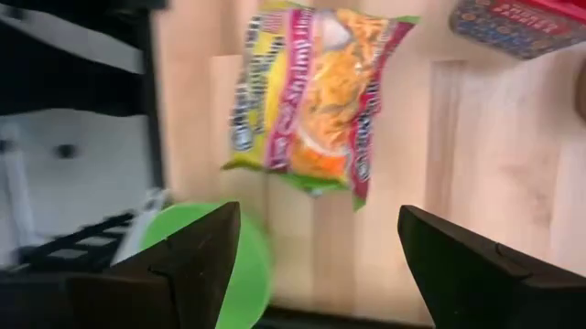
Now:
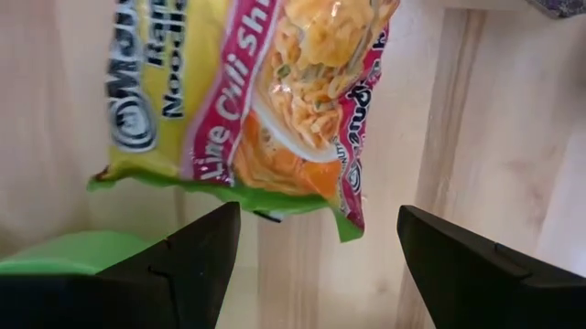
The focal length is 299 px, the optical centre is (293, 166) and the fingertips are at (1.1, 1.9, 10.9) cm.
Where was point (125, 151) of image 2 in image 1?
[237, 152]
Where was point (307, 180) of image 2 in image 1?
[325, 167]
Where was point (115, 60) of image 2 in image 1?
[235, 109]
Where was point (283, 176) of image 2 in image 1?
[313, 165]
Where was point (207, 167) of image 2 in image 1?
[276, 161]
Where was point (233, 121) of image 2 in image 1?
[287, 135]
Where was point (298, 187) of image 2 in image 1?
[321, 172]
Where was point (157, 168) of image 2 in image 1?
[252, 162]
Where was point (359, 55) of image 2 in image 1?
[354, 98]
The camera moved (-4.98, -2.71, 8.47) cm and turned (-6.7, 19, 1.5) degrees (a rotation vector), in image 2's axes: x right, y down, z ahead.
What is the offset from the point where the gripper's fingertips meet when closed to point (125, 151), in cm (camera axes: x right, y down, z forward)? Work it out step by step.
In image 1: (237, 152)
Lens distortion: small
With the camera's turn undone = (237, 152) rotated by (6.7, -19, -1.5) degrees = (120, 115)
Disparity in y = 115 - 151 = -36 px
Pixels from centre = 115 - 166 = -51 px
Depth = (focal length · move down - pixels from centre · move ahead) / disparity = (299 · (-2.71) - (-51) · 8.47) / (-36) = (-810.29 - (-431.97)) / (-36) = -378.32 / (-36) = 10.5 cm
Right of the camera = (x - centre x) · depth / focal length = (125 - 293) · 10.5 / 299 = -5.9 cm
Down from the camera = (y - centre y) · depth / focal length = (151 - 166) · 10.5 / 299 = -0.5 cm
From the fingertips = (right, down, depth) - fingertips = (-5.9, -0.5, 10.5) - (1.1, 1.9, 10.9) = (-7.0, -2.4, -0.4) cm
If I closed now, would that point be between the fingertips? no
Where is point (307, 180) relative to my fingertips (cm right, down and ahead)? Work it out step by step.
In image 1: (325, 167)
Lens distortion: small
With the camera's turn undone = (325, 167) rotated by (6.7, -19, -1.5) degrees = (224, 132)
Disparity in x = 224 - 307 = -83 px
Pixels from centre = 224 - 293 = -69 px
Depth = (focal length · move right - pixels from centre · move ahead) / disparity = (299 · (-4.98) - (-69) · 8.47) / (-83) = (-1489.02 - (-584.43)) / (-83) = -904.59 / (-83) = 10.9 cm
Right of the camera = (x - centre x) · depth / focal length = (307 - 293) · 10.9 / 299 = 0.5 cm
Down from the camera = (y - centre y) · depth / focal length = (180 - 166) · 10.9 / 299 = 0.5 cm
From the fingertips = (right, down, depth) - fingertips = (0.5, 0.5, 10.9) - (1.1, 1.9, 10.9) = (-0.6, -1.4, 0.0) cm
If I closed now, would that point be between the fingertips? maybe
